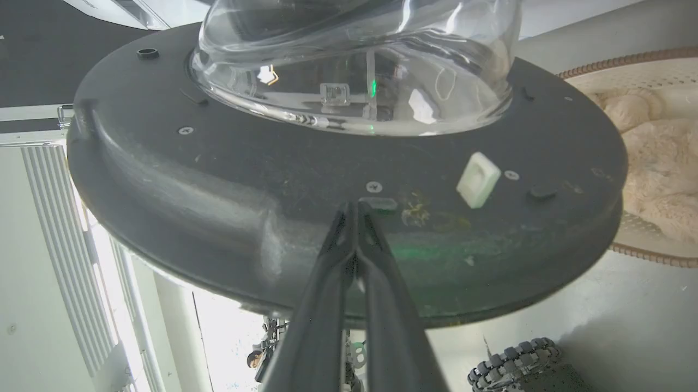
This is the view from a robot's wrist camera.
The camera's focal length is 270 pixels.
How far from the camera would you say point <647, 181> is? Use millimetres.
333
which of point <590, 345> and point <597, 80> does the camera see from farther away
point <590, 345>
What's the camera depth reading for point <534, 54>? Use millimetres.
583
